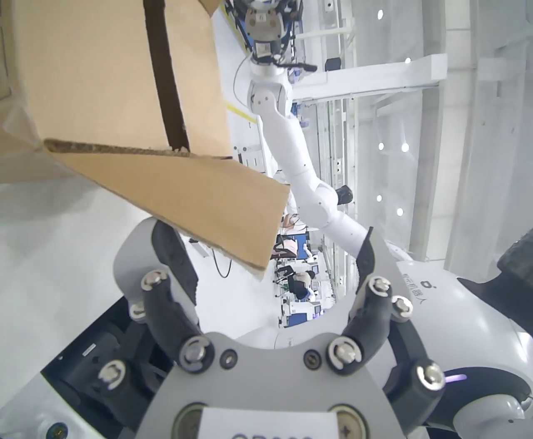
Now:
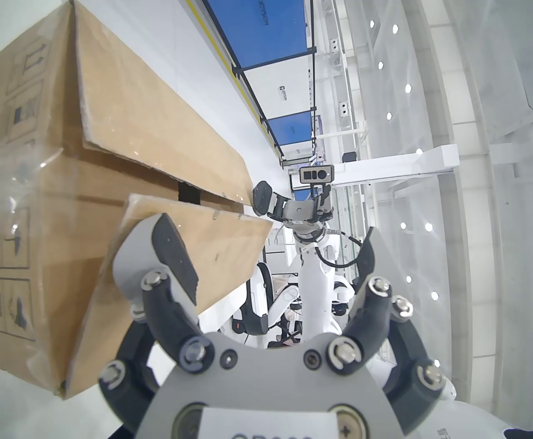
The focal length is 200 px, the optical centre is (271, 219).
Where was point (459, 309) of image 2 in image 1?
[420, 222]
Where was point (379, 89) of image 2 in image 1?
out of view
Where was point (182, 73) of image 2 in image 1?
out of view
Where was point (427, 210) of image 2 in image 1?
[406, 129]
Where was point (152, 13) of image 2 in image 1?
out of view
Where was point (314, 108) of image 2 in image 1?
out of view
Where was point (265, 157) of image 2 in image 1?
[236, 62]
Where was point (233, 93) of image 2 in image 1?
out of view
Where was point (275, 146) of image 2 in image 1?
[246, 47]
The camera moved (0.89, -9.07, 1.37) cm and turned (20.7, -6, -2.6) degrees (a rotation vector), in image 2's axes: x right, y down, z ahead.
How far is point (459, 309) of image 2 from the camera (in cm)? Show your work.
In image 1: (420, 222)
Lens distortion: too large to triangulate
Depth by eye ≈ 439.2 cm
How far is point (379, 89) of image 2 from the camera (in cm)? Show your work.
In image 1: out of view, so can't triangulate
Depth by eye ≈ 552.3 cm
